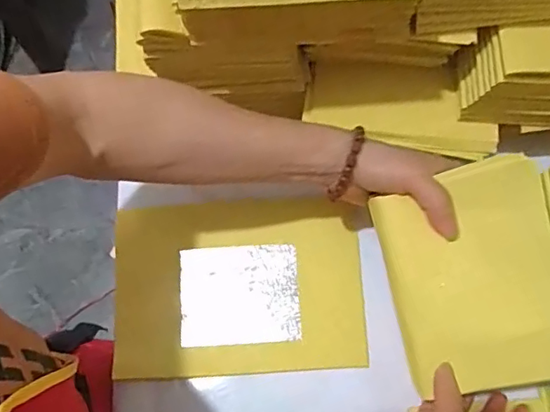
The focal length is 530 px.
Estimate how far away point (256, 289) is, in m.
0.48
